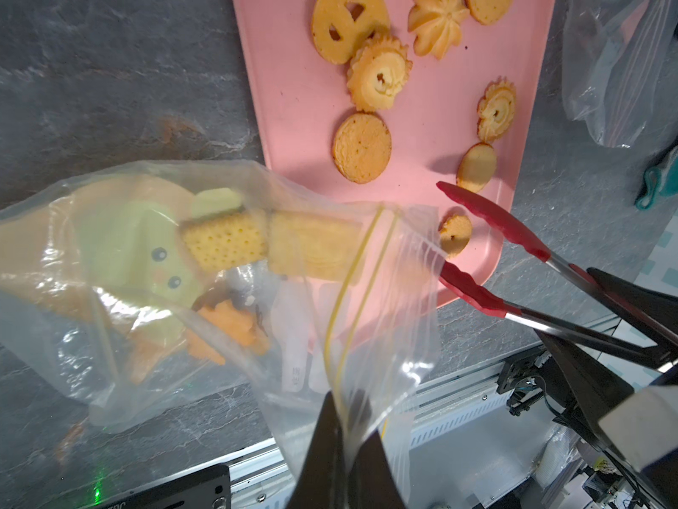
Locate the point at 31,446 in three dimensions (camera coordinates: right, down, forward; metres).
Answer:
(-0.191, 0.111, 0.183)

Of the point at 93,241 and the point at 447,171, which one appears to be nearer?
the point at 93,241

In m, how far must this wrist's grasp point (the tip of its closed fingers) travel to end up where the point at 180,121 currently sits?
0.147

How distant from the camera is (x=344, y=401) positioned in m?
0.083

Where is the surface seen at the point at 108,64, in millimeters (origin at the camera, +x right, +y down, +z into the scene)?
(-102, -79, 125)

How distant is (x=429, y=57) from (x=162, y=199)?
0.599ft

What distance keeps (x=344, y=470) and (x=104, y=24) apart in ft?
0.589

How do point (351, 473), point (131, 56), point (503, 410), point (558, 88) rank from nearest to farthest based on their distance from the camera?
point (351, 473) → point (131, 56) → point (558, 88) → point (503, 410)

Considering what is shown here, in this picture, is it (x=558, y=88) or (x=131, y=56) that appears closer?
(x=131, y=56)

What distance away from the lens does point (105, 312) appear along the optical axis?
16.7 centimetres

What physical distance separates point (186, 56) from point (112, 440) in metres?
0.238

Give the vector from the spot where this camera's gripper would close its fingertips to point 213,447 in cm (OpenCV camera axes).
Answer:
(-10.9, 10.7, 15.4)

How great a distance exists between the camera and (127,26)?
0.122 metres

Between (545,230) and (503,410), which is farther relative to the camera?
(503,410)

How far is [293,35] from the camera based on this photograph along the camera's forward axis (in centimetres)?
14.6

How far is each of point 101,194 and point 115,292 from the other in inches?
2.13

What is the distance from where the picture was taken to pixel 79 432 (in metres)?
0.192

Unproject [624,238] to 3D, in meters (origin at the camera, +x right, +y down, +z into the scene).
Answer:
(0.469, -0.025, 0.458)

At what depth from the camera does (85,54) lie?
4.75 inches

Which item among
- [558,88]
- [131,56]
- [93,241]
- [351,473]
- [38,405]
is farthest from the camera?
[558,88]

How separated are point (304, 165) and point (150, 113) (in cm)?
8.2

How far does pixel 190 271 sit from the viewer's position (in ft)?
0.569

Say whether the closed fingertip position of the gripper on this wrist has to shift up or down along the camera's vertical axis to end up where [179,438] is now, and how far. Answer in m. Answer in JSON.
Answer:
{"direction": "down", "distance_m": 0.088}

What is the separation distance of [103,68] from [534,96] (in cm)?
28.2

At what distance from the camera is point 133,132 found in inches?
5.46

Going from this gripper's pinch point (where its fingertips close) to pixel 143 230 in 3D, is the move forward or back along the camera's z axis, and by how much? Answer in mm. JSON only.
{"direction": "forward", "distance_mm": 60}

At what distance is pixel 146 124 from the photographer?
0.139 meters
